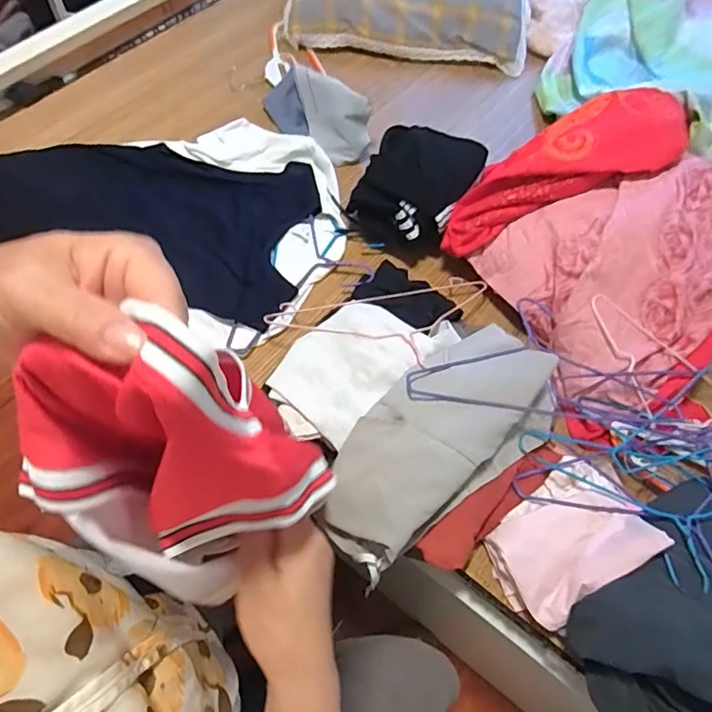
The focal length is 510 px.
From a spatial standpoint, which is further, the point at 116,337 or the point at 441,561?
the point at 441,561

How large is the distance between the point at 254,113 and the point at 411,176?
0.385m

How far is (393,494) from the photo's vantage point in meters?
0.578

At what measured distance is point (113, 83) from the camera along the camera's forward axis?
103.9cm

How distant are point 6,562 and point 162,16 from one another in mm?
1224

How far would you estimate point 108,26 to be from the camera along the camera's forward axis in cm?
105.2

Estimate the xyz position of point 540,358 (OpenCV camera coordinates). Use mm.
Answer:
(247, 6, 706)

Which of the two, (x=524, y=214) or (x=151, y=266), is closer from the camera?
(x=151, y=266)

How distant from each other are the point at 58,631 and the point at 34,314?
0.649 ft

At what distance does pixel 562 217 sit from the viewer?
84.2cm

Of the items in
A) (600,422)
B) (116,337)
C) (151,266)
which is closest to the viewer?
(116,337)

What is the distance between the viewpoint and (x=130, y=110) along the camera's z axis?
995 mm

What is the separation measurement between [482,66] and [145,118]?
0.734 m

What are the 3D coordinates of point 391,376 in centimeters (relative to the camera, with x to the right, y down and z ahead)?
(4.7, 3.1, 70.7)

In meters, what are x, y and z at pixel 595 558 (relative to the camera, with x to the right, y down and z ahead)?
(0.289, 0.247, 0.619)

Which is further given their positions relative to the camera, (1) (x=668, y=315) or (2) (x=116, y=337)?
(1) (x=668, y=315)

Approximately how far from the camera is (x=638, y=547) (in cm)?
60.3

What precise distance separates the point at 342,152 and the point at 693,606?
89.0cm

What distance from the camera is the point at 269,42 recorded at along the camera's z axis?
114.0 cm

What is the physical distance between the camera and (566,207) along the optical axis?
84.9 cm

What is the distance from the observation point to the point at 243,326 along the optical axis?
78.5cm

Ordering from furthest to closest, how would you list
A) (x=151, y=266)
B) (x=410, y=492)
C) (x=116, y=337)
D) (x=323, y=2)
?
(x=323, y=2) > (x=410, y=492) > (x=151, y=266) > (x=116, y=337)

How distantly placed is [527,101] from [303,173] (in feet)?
1.836
